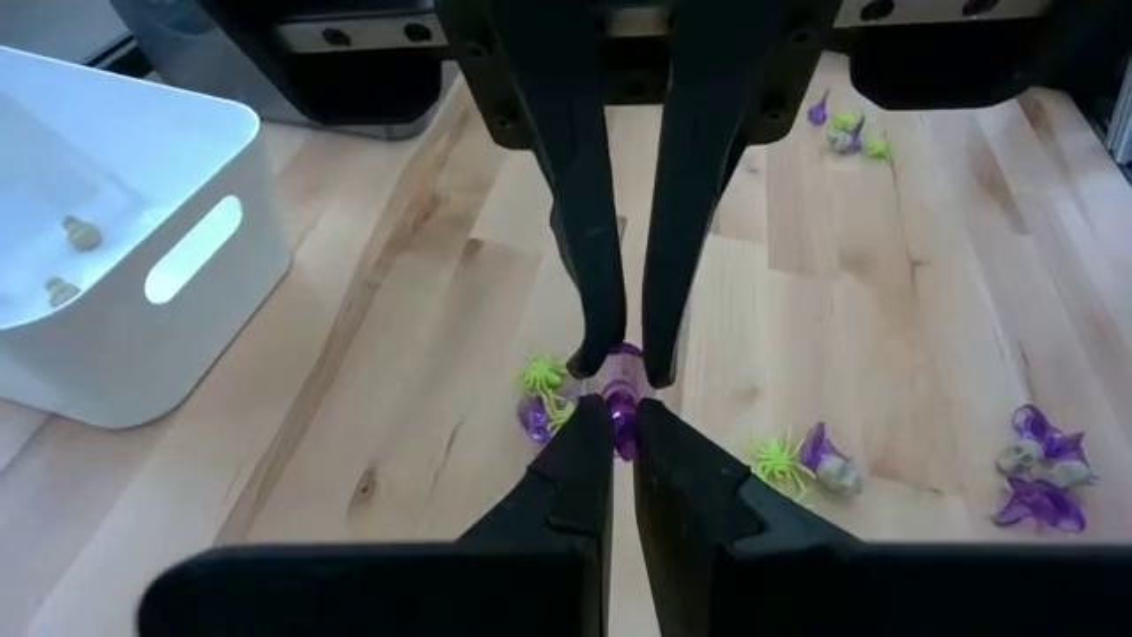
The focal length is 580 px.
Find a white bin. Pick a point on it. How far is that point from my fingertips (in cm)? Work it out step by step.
Where the fingertips would meet: at (624, 424), depth: about 11.0 cm
White bin: at (131, 153), depth: about 29.5 cm
Forward = object depth - fingertip depth = 29.5 - 11.0 = 18.5 cm
Right of the fingertips: about -23.9 cm
Down from the fingertips: about -10.8 cm
Total distance = sqrt(forward^2 + right^2 + down^2) = sqrt(18.5^2 + (-23.9)^2 + (-10.8)^2) = 32.1 cm
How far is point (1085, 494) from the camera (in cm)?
25.9
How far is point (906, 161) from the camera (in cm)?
41.5
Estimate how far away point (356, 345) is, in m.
0.279
